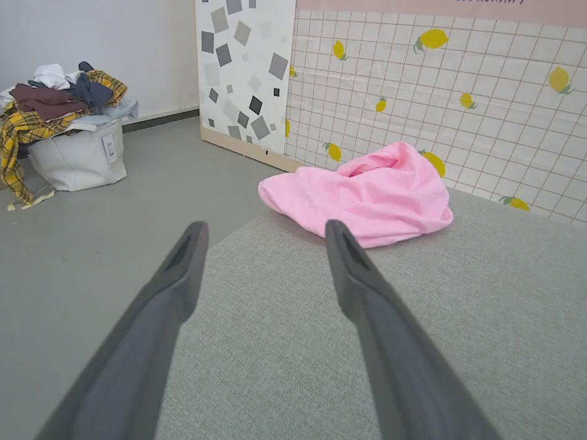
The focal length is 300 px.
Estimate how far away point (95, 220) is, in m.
1.06
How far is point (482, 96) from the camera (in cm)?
79.4
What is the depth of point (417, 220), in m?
0.35
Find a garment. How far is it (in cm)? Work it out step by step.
Pixel: (359, 195)
Opposite edges: (293, 219), (441, 180)
Size in the image = √((441 − 293)² + (219 − 180)²) = 153 px
True size ≈ 18.5 cm
Depth = focal length × true size ÷ size in the image = 300 × 18.5 ÷ 153 = 36.3 cm
